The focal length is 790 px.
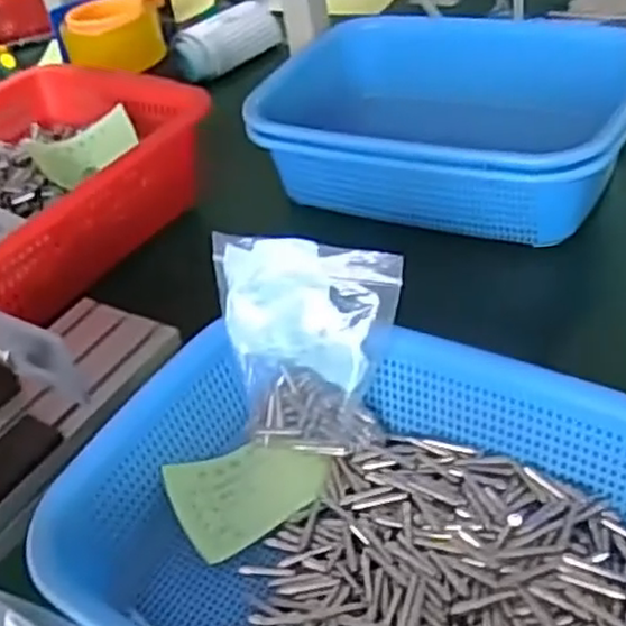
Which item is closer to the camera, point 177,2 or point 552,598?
point 552,598

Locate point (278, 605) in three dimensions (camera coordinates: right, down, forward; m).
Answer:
(-0.017, 0.143, 0.382)

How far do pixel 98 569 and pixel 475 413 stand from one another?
8.22 inches

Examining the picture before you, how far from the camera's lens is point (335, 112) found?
708mm

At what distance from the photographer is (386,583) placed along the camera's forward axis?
1.215 feet

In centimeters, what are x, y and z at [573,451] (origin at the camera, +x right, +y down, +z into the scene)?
(12.9, 6.9, 38.9)

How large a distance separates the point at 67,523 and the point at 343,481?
0.478ft

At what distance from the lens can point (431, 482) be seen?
410 millimetres

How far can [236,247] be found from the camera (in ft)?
1.33

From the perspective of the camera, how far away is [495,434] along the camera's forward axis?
417 mm

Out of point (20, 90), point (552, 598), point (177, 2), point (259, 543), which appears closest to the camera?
point (552, 598)

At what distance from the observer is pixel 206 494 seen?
0.44 meters

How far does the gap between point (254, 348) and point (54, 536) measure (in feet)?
0.46

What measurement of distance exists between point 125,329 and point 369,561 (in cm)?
23.9

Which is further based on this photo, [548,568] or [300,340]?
[300,340]

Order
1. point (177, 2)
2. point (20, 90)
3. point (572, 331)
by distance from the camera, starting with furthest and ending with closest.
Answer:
point (177, 2) > point (20, 90) > point (572, 331)

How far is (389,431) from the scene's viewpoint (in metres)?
0.45

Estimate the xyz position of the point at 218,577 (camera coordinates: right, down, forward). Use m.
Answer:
(-0.049, 0.137, 0.404)

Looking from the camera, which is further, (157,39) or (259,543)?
(157,39)

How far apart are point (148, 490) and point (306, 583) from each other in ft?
0.32

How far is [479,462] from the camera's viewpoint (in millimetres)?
417

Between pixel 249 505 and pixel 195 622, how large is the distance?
0.07 metres

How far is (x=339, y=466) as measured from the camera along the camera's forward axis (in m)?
0.44
